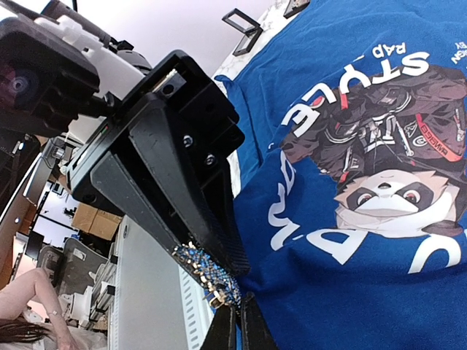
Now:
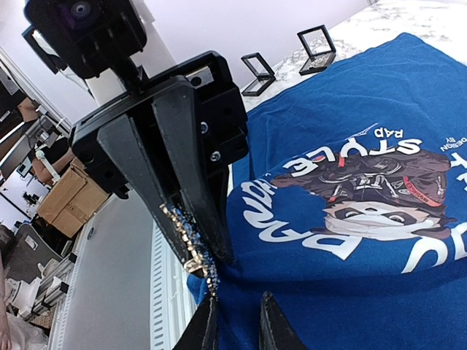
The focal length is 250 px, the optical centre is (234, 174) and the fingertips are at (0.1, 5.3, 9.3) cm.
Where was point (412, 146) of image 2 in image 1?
[419, 64]
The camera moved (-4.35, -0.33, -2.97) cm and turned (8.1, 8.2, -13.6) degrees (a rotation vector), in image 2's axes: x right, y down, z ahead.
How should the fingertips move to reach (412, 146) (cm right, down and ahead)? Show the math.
In image 1: (419, 64)
Lens distortion: too large to triangulate
Depth: about 20.3 cm
Right of the camera: about 17.7 cm
Down from the camera: about -2.7 cm
From the fingertips = (right, down, depth) - fingertips = (17.7, -2.7, 20.3) - (0.1, 5.3, 9.3) = (17.6, -8.0, 11.0) cm
Is that point where the fingertips would close? no
